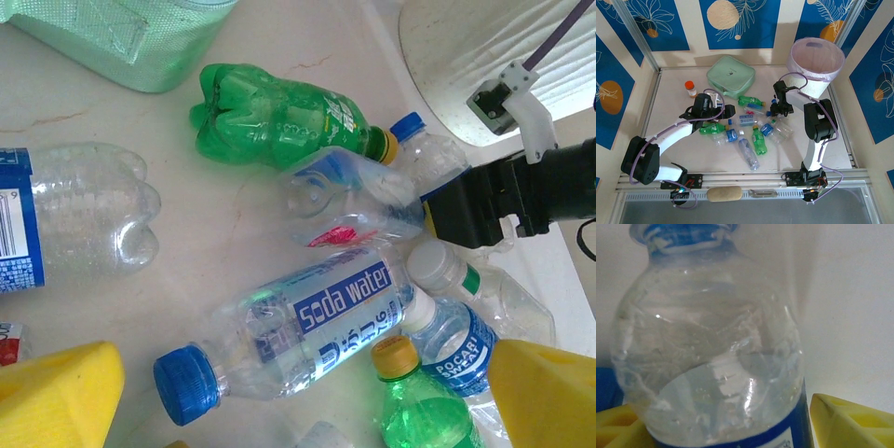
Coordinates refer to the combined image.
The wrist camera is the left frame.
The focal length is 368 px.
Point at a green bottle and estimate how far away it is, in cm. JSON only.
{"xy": [279, 112], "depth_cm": 21.8}
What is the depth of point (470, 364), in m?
0.253
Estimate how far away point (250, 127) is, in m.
0.212
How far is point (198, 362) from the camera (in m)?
0.165
